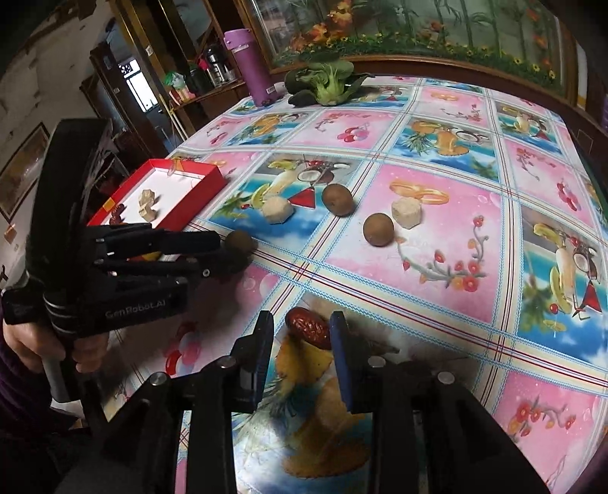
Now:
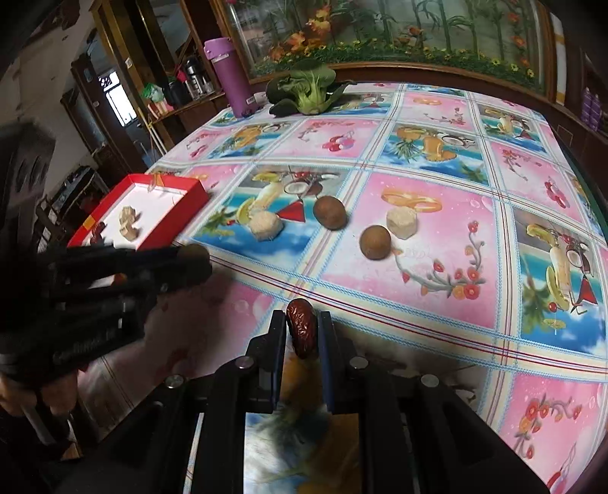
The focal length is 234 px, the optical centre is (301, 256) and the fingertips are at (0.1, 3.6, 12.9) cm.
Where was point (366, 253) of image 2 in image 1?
[369, 239]
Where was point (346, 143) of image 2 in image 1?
[361, 135]
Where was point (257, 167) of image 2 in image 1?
[273, 154]
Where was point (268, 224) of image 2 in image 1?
[280, 208]
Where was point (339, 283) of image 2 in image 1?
[341, 266]
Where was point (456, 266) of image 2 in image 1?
[457, 258]
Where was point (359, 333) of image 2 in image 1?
[356, 315]
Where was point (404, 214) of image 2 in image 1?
[408, 204]
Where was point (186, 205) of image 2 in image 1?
[203, 189]
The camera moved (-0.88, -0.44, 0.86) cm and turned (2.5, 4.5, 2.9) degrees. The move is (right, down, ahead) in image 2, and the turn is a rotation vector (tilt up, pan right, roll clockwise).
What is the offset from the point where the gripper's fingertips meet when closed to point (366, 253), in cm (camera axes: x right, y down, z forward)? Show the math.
In image 1: (369, 239)
Lens distortion: small
Corrected for the turn = (369, 239) rotated by (-2.5, -4.5, -2.9) degrees = (349, 247)
Parallax in x = 349 − 366 = -17 px
Pixels from centre = 349 − 301 = 48 px
Depth = (focal length × move right − pixels from centre × move ahead) ÷ parallax = (234 × (-0.88) − 48 × 0.86) ÷ (-17) = (-205.92 − 41.28) ÷ (-17) = -247.2 ÷ (-17) = 14.5 cm
Right of the camera ≈ 4.2 cm
Down from the camera ≈ -0.2 cm
From the fingertips = (right, down, depth) − fingertips = (4.2, -0.2, 14.5) − (0.1, 3.6, 12.9) = (4.1, -3.8, 1.6) cm
Is that point where the fingertips would close? no
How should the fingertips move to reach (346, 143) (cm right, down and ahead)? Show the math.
In image 1: (361, 135)
Lens distortion: too large to triangulate
Depth by eye ≈ 25.4 cm
Right of the camera ≈ 5.5 cm
Down from the camera ≈ -13.6 cm
From the fingertips = (right, down, depth) − fingertips = (5.5, -13.6, 25.4) − (0.1, 3.6, 12.9) = (5.4, -17.2, 12.5) cm
Is that point where the fingertips would close? no
